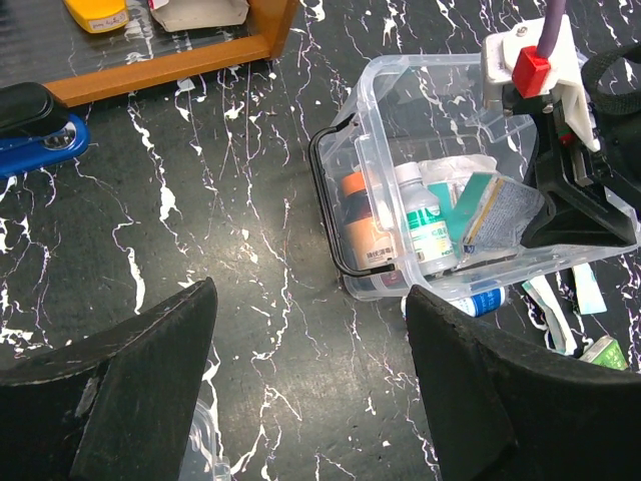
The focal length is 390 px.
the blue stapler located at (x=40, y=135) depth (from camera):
269 millimetres
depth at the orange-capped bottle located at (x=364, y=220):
320 millimetres
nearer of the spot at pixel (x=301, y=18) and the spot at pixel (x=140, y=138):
The spot at pixel (x=140, y=138)
